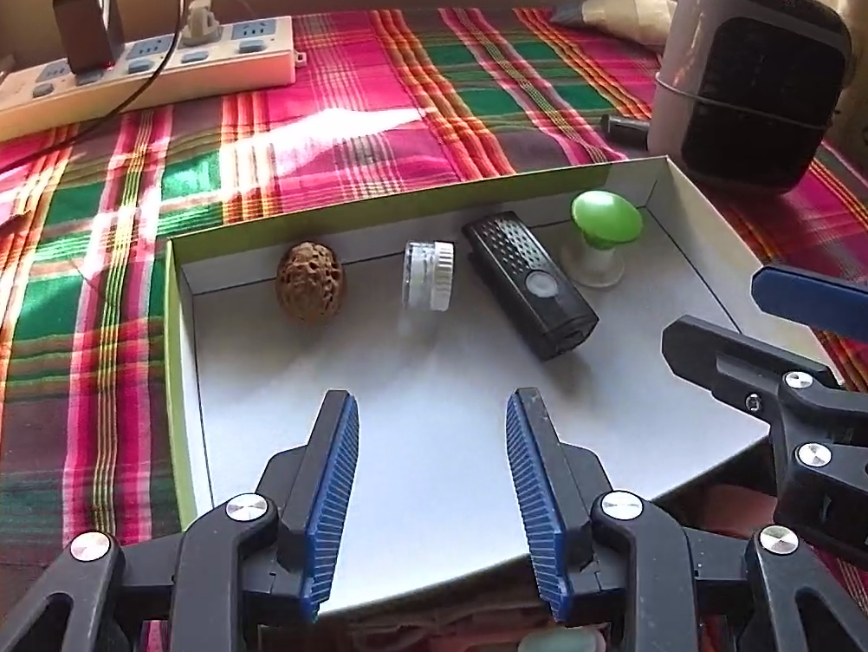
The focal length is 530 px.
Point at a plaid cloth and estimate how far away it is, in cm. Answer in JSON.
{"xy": [22, 432], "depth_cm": 16.4}
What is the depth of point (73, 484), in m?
0.153
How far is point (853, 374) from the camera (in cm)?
20.7
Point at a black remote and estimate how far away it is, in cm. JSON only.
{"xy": [533, 291], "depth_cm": 20.1}
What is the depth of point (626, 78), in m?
0.399
